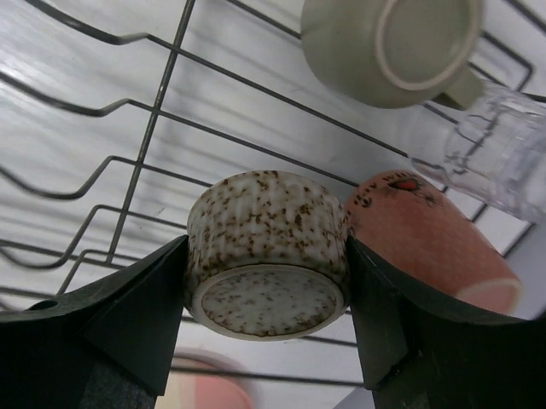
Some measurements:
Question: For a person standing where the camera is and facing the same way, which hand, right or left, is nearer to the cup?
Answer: Right

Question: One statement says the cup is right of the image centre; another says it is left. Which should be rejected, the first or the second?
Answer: The second

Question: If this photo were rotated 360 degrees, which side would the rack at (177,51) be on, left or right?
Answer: Left

